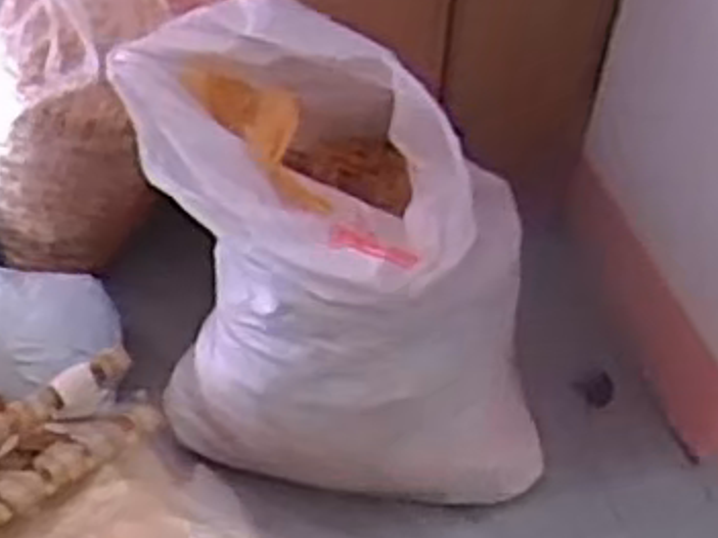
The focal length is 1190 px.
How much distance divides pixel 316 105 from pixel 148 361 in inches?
21.00

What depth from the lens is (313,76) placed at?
1386 millimetres

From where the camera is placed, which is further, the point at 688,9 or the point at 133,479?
the point at 688,9

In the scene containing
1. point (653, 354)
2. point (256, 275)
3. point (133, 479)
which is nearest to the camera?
point (133, 479)

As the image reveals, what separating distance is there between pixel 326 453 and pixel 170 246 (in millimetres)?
384

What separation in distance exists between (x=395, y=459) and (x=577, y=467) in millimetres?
347

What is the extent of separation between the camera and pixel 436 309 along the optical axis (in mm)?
1407

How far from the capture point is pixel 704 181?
169.7 cm

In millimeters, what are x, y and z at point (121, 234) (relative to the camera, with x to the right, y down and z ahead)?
(-324, -48, 1615)

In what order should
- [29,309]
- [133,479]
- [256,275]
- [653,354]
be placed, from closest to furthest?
[133,479], [256,275], [29,309], [653,354]

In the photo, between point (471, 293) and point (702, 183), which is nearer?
point (471, 293)

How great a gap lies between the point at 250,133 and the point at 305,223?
19.3 centimetres

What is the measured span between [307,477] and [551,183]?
1.727ft

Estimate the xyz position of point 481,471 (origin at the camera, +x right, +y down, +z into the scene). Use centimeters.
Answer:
(15.3, 25.4, 150.3)

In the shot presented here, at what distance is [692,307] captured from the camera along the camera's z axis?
1716 mm

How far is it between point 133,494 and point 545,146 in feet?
2.505

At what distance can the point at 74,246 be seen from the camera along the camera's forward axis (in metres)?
1.632

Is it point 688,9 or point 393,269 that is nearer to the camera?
point 393,269

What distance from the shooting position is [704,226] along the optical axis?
5.632ft

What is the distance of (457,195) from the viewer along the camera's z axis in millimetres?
1362

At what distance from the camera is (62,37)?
152.3cm

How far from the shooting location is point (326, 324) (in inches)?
55.05

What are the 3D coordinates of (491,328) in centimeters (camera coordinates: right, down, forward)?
(15.6, 7.1, 143.5)
